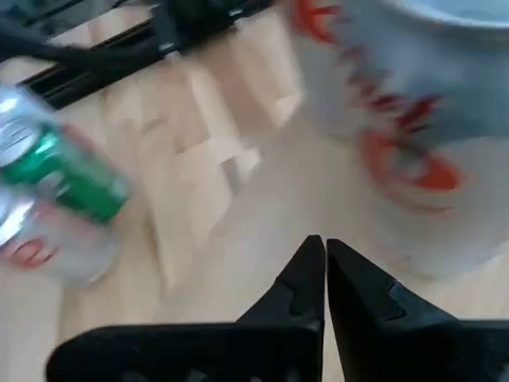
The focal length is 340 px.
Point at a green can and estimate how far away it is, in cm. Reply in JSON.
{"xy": [34, 158], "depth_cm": 28.8}
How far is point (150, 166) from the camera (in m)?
0.41
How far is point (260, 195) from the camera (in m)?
0.19
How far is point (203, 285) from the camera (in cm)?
17.3
